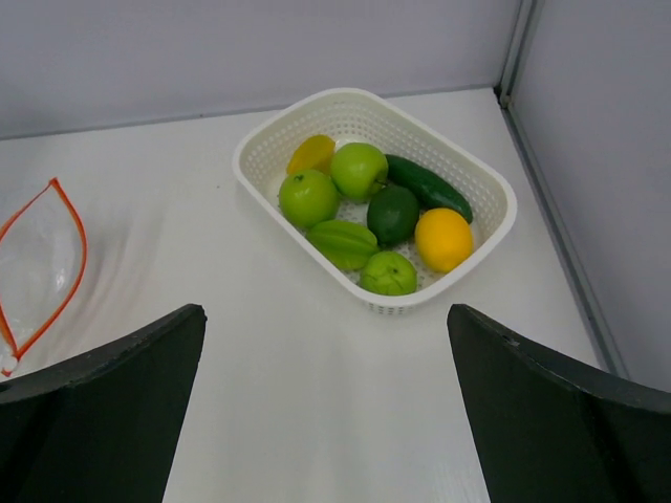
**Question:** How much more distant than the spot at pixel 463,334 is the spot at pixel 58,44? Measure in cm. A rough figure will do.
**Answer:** 53 centimetres

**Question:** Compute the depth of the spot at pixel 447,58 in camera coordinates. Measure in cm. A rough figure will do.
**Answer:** 71 centimetres

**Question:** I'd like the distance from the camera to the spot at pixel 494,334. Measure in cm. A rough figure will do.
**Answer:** 11 centimetres

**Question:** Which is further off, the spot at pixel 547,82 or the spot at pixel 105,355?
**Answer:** The spot at pixel 547,82

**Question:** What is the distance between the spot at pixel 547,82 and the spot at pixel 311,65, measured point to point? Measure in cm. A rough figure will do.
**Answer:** 38 centimetres

